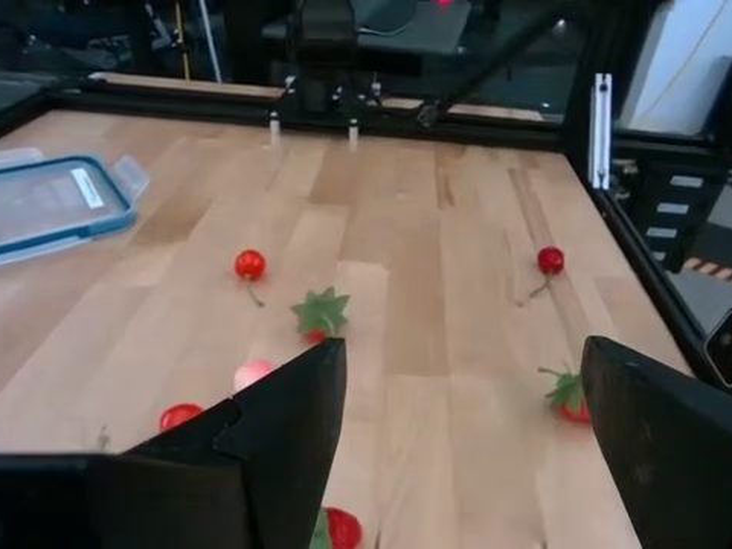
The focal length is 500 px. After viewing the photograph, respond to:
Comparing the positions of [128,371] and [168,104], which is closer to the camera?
[128,371]

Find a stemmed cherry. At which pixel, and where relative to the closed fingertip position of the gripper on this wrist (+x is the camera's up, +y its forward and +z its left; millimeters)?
[549,261], offset (32, 331, -148)

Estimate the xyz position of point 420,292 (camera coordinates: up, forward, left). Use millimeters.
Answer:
(-15, 418, -47)

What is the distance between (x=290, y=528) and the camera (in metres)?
0.082

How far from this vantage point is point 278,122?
0.688 m

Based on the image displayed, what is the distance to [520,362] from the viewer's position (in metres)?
0.353

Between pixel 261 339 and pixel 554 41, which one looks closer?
pixel 261 339

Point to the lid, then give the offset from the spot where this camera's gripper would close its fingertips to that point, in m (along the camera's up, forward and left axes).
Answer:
(11, 206), offset (0.084, 0.384, 0.352)

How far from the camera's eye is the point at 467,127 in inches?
27.67

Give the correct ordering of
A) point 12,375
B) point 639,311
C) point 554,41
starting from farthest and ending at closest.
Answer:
point 554,41, point 639,311, point 12,375

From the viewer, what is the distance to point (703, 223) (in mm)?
703

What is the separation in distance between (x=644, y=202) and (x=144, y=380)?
69.0 centimetres

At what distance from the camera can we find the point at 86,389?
0.326 metres

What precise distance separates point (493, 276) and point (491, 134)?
1.074 feet

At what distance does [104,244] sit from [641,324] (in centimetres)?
47.0

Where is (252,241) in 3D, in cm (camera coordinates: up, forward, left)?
(3.0, 47.0, 10.4)

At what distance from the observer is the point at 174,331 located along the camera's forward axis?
0.370 metres

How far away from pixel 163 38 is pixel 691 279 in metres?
2.691

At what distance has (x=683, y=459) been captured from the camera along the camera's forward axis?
67mm
